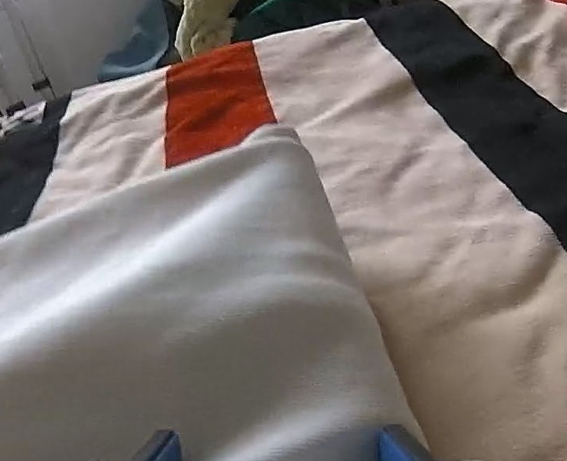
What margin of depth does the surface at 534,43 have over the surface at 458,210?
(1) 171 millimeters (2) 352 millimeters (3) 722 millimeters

(1)

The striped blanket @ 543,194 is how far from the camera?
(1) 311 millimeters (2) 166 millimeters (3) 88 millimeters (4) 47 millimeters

(1)

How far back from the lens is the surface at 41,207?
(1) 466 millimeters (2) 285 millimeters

(1)

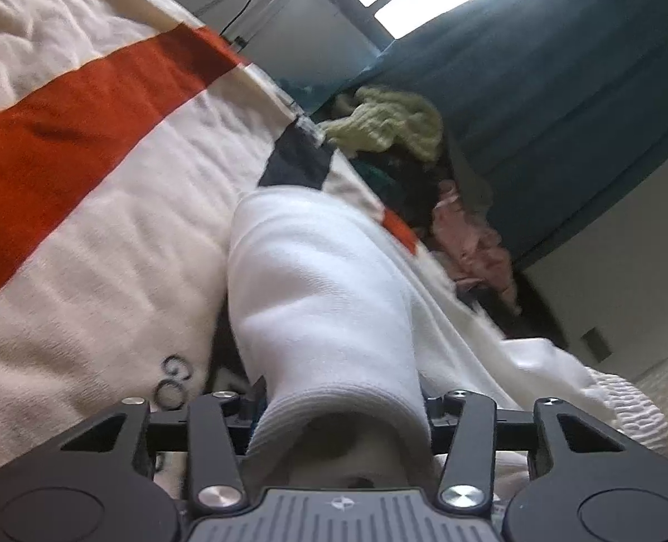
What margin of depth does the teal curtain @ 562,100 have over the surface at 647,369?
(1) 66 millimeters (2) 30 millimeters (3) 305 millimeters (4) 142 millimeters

(3)

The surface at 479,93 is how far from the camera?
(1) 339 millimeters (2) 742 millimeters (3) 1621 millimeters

(3)

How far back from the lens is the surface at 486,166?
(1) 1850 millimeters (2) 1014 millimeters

(1)

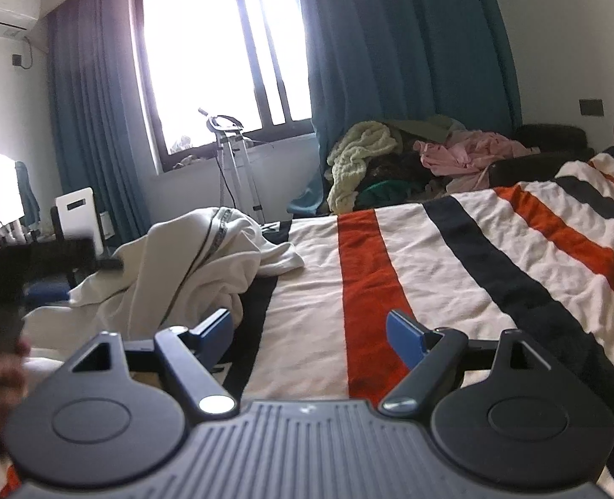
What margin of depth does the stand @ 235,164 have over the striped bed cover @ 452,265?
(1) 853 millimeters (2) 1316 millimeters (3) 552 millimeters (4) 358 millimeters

(2)

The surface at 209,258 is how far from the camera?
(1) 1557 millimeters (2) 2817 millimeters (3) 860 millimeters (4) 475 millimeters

(4)

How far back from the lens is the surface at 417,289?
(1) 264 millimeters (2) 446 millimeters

(2)

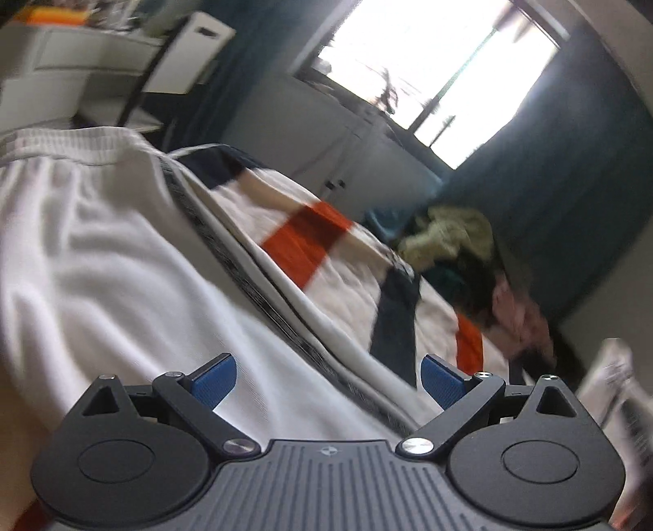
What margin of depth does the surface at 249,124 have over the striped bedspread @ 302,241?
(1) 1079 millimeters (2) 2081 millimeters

(1)

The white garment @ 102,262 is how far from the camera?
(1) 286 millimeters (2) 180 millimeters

(2)

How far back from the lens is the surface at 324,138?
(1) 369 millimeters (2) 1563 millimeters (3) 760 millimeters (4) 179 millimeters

(2)

